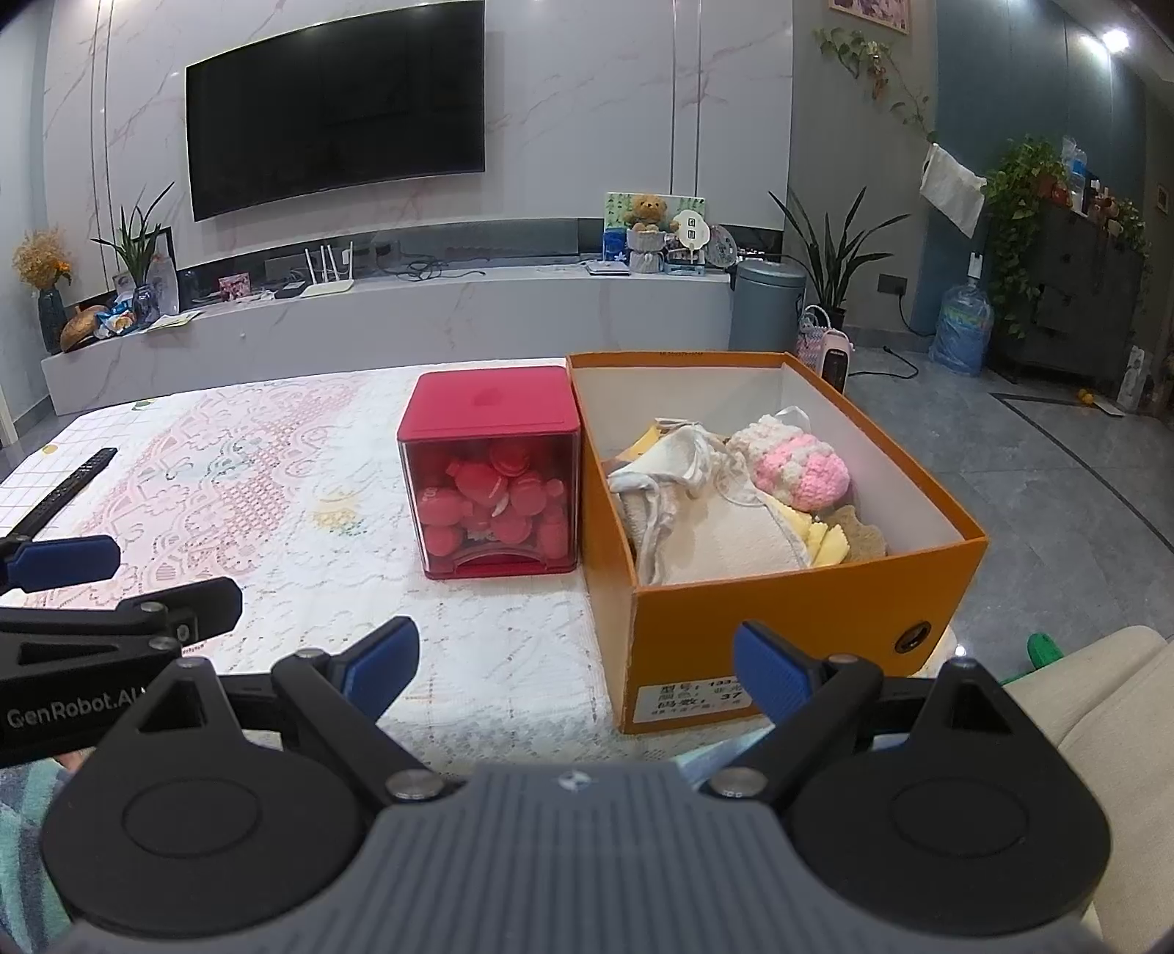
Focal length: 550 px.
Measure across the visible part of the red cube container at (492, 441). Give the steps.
True size: about 15.6 cm
Opposite edges: (484, 368), (498, 576)
Size in the image = sqrt((498 - 484)^2 + (576 - 368)^2) = 208 px
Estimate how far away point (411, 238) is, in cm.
181.6
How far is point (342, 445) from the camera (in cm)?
55.6
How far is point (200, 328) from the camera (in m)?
1.649
